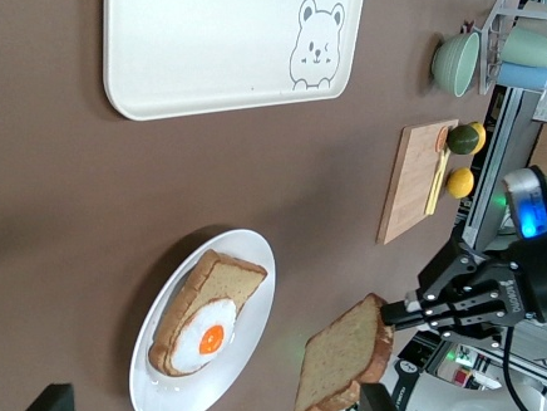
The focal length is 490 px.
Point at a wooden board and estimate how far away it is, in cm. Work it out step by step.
Pixel: (415, 160)
Edges: (392, 239), (431, 123)
Apparent size = sqrt((431 - 392)^2 + (239 - 123)^2) = 122 px
True size ≈ 24.8 cm
Distance from the camera = focal length * true size / apparent size = 490 * 24.8 / 122 = 99.6 cm
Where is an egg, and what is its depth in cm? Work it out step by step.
Pixel: (207, 333)
Edges: (173, 367), (235, 305)
Apparent size = sqrt((235 - 173)^2 + (367 - 305)^2) = 88 px
True size ≈ 9.2 cm
Distance from the camera = focal length * true size / apparent size = 490 * 9.2 / 88 = 51.2 cm
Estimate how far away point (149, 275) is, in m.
0.46
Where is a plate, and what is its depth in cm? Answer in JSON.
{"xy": [164, 400], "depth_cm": 50.4}
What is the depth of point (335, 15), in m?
0.57
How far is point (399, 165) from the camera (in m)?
0.92
